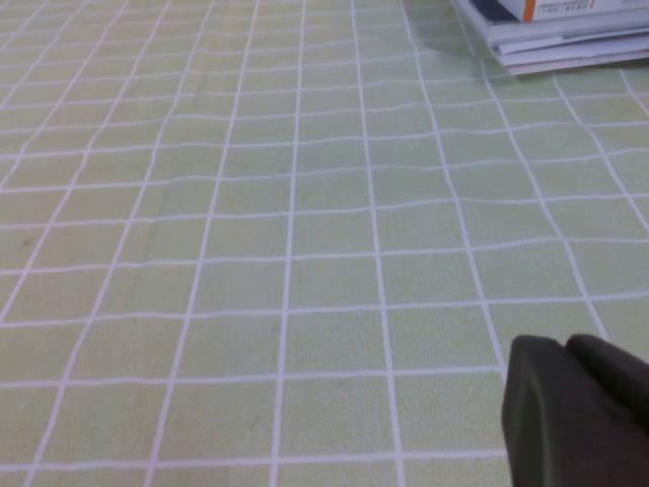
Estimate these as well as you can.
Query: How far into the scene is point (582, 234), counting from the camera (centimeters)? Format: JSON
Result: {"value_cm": 31.2}
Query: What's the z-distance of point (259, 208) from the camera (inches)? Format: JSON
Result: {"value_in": 14.5}
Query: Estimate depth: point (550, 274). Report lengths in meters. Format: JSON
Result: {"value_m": 0.295}
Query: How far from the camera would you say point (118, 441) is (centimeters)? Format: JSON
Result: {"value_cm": 26.0}
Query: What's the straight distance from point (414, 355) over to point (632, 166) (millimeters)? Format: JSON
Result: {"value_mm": 180}
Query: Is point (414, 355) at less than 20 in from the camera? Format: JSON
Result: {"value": true}
